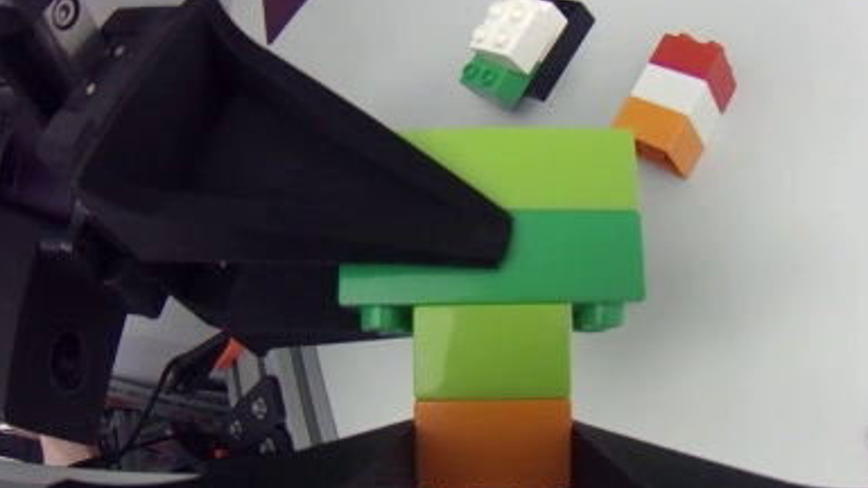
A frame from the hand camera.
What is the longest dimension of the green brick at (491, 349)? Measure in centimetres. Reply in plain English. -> Measured along its longest side, the green brick at (491, 349) is about 3.0cm.
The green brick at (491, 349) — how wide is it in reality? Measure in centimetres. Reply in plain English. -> The green brick at (491, 349) measures 1.8cm across.
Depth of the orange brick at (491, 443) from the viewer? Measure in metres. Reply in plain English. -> The orange brick at (491, 443) sits 0.100m from the camera.
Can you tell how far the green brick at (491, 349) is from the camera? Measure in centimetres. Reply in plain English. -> The green brick at (491, 349) lies at roughly 10.1cm from the camera.
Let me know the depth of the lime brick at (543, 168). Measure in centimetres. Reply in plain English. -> Along the camera's viewing axis, the lime brick at (543, 168) is 10.4cm out.
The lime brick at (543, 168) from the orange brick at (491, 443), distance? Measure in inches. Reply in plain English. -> The straight-line distance between the lime brick at (543, 168) and the orange brick at (491, 443) is 2.2in.
